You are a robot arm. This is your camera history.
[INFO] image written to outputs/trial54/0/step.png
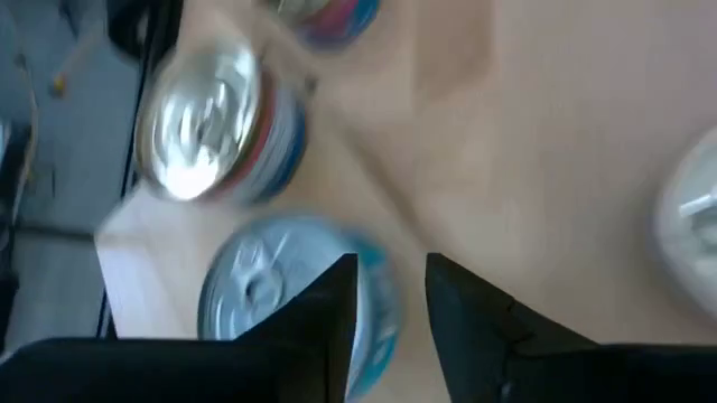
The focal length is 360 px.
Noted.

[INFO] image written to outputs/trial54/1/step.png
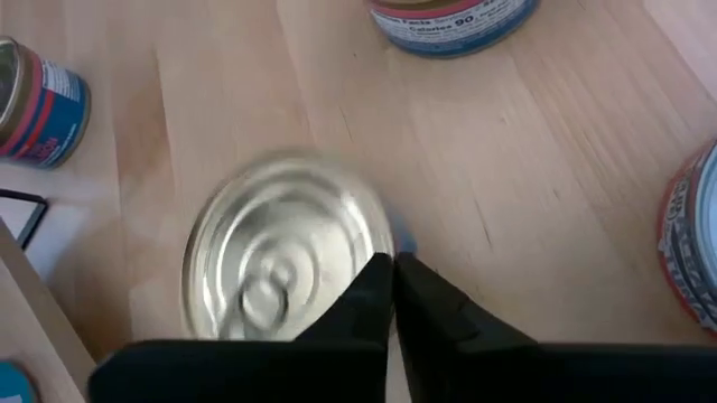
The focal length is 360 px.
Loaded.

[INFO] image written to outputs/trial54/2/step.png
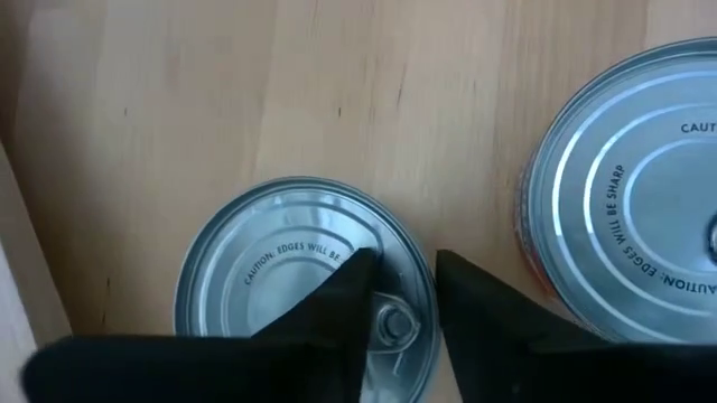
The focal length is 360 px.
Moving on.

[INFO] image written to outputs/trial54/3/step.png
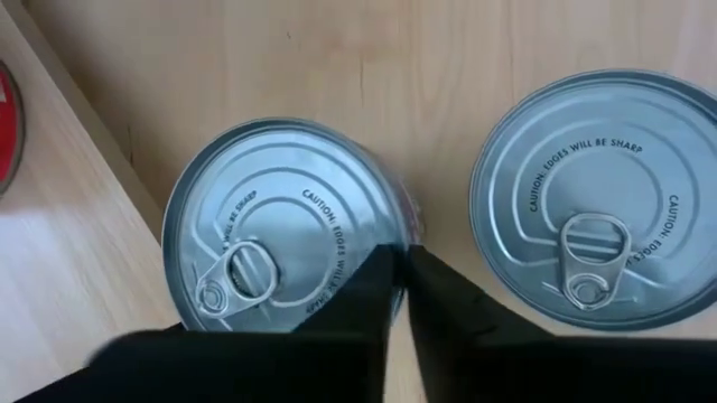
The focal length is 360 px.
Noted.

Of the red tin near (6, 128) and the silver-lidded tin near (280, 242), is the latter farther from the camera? no
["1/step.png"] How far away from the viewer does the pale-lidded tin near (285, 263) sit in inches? It's 5.1 inches away.
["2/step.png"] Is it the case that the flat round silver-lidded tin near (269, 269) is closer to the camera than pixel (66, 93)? yes
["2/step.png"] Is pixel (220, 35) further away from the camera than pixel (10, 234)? yes
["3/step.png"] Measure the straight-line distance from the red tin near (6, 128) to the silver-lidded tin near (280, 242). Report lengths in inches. Around 5.8 inches, point to point.
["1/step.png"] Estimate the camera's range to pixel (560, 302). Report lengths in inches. Pixel (560, 302) sits about 4.9 inches away.
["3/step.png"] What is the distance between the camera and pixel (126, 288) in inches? It's 6.0 inches away.
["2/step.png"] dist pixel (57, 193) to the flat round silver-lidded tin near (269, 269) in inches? 5.2 inches or so.
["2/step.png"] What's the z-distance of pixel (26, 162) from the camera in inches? 6.8 inches from the camera.
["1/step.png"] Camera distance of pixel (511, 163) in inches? Somewhere near 5.5 inches.
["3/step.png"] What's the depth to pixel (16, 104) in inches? Looks like 6.4 inches.
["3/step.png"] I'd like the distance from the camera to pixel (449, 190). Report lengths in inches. 6.2 inches from the camera.
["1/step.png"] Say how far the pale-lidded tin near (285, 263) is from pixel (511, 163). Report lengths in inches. About 3.7 inches apart.
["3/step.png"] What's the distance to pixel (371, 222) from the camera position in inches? The camera is 4.3 inches from pixel (371, 222).
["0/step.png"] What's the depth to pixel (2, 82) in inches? It's roughly 71.5 inches from the lens.
